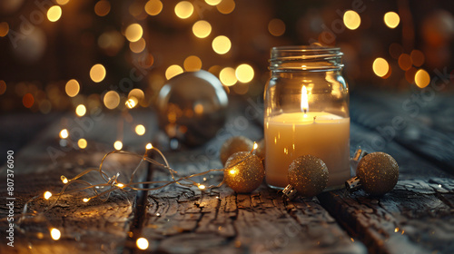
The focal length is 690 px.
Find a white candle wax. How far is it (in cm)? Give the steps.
Pixel: (305, 142)
Edges: (266, 146), (349, 142)
Apparent span = √((349 − 266)² + (146 − 142)²) = 83 px
Actual span ≈ 7.7 cm
Distance from the camera = focal length × actual span ÷ apparent span = 690 × 7.7 ÷ 83 = 64.0 cm
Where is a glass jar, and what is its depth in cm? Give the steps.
Pixel: (306, 112)
Edges: (306, 46), (326, 190)
Apparent span = √((326 − 306)² + (190 − 46)²) = 145 px
Actual span ≈ 13.6 cm
Distance from the camera = focal length × actual span ÷ apparent span = 690 × 13.6 ÷ 145 = 64.7 cm
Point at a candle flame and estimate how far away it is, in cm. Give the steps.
Pixel: (304, 100)
Edges: (303, 85), (305, 115)
Apparent span = √((305 − 303)² + (115 − 85)²) = 30 px
Actual span ≈ 2.8 cm
Distance from the camera = focal length × actual span ÷ apparent span = 690 × 2.8 ÷ 30 = 64.4 cm
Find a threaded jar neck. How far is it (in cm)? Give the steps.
Pixel: (305, 59)
Edges: (270, 59), (341, 59)
Apparent span = 341 − 270 = 71 px
Actual span ≈ 6.7 cm
Distance from the camera = focal length × actual span ÷ apparent span = 690 × 6.7 ÷ 71 = 65.1 cm
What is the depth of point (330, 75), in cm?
65.9
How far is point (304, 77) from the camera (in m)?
0.66
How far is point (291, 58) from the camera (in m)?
0.64
